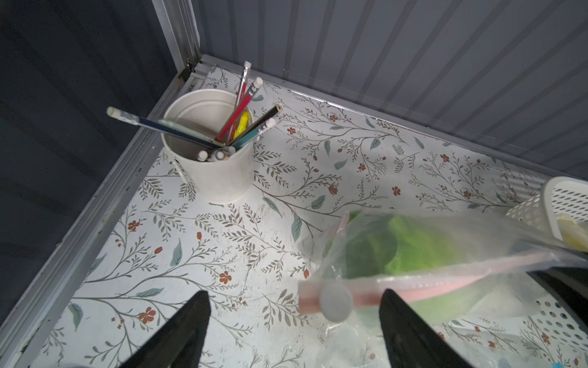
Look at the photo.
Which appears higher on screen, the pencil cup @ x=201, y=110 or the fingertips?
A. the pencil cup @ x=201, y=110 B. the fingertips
A. the pencil cup @ x=201, y=110
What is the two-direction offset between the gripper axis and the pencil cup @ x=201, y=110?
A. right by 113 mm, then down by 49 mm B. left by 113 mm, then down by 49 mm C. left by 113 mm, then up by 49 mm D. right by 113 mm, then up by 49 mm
C. left by 113 mm, then up by 49 mm
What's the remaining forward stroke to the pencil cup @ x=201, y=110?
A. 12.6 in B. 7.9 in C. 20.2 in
B. 7.9 in
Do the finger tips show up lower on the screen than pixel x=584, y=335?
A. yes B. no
B. no
